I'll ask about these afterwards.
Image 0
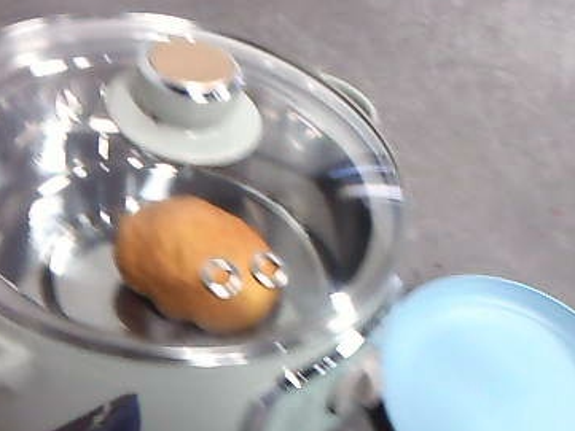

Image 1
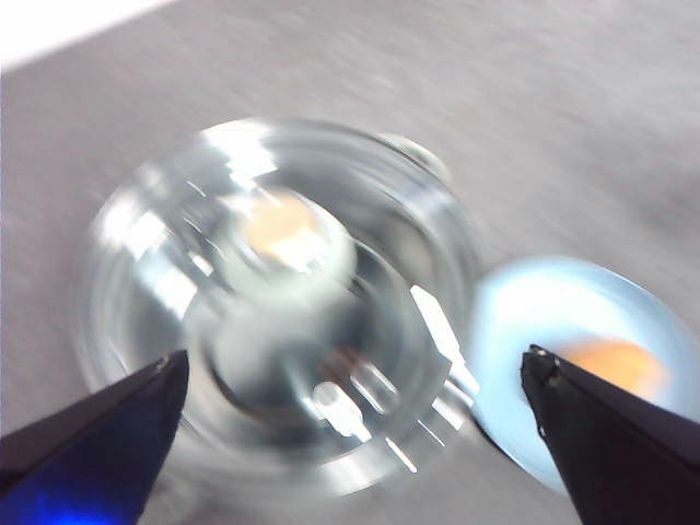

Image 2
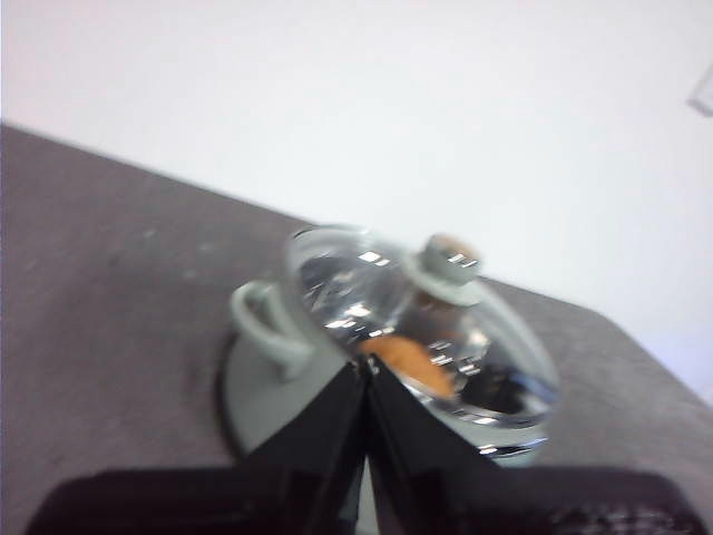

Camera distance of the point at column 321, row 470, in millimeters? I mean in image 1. about 256 millimetres
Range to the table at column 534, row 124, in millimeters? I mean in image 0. about 739 millimetres
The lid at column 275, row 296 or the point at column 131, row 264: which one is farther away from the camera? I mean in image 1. the point at column 131, row 264
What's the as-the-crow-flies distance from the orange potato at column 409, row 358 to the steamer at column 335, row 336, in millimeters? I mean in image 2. about 99 millimetres
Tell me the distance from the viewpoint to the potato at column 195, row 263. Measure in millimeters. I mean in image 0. about 376 millimetres
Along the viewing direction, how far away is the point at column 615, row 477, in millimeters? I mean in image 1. about 95 millimetres
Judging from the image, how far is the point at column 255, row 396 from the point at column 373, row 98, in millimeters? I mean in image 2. about 571 millimetres
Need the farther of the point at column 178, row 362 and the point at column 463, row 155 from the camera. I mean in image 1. the point at column 463, row 155
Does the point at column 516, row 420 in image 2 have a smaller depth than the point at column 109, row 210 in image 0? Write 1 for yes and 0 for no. 1
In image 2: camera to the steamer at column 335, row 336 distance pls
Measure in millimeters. about 310 millimetres
